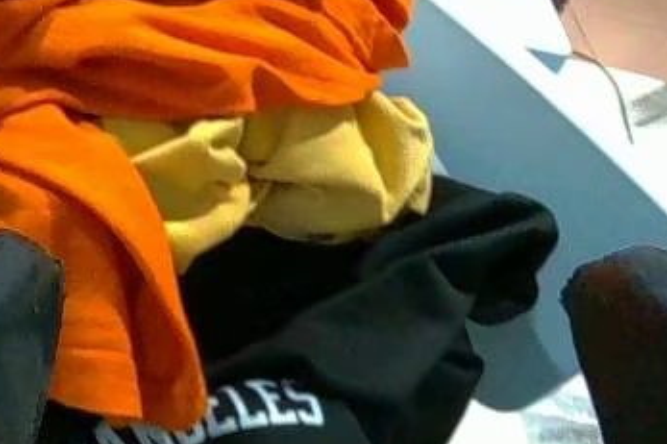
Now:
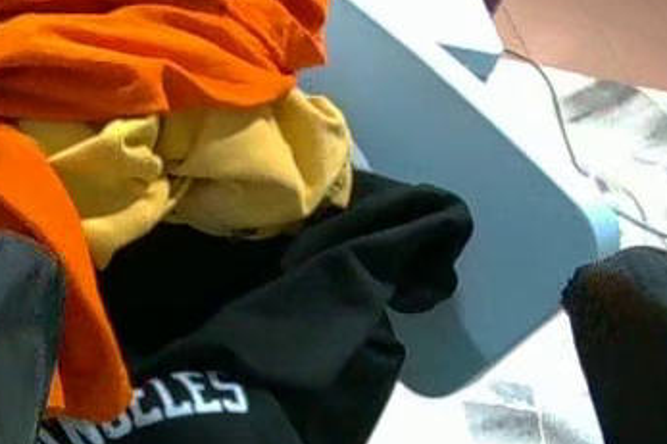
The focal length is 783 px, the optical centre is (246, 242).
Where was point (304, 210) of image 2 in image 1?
[385, 217]
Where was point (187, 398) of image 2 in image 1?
[262, 408]
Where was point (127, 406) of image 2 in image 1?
[202, 415]
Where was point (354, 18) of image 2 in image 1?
[433, 17]
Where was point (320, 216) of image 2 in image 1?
[399, 223]
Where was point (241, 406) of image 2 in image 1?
[316, 418]
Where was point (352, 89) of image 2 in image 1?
[428, 90]
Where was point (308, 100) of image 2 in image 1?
[391, 102]
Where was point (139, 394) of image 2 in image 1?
[213, 403]
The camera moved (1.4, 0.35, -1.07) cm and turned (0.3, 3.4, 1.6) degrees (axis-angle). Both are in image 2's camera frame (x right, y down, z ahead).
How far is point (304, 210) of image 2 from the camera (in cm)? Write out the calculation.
Match in image 1: (385, 217)
Lens distortion: small
Corrected for the turn = (385, 217) rotated by (-0.3, -3.4, -1.6) degrees = (337, 218)
Parallax in x = 337 - 304 = 33 px
Pixels from centre = 337 - 246 = 91 px
Depth = (focal length * move right - pixels from centre * move ahead) / parallax = (783 * 1.4 - 91 * (-1.07)) / 33 = (1096.2 - (-97.37)) / 33 = 1193.57 / 33 = 36.2 cm
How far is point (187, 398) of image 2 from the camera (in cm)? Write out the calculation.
Match in image 1: (262, 408)
Lens distortion: small
Corrected for the turn = (262, 408) rotated by (-0.3, -3.4, -1.6) degrees = (220, 412)
Parallax in x = 220 - 187 = 33 px
Pixels from centre = 220 - 246 = -26 px
Depth = (focal length * move right - pixels from centre * move ahead) / parallax = (783 * 1.4 - (-26) * (-1.07)) / 33 = (1096.2 - 27.82) / 33 = 1068.38 / 33 = 32.4 cm
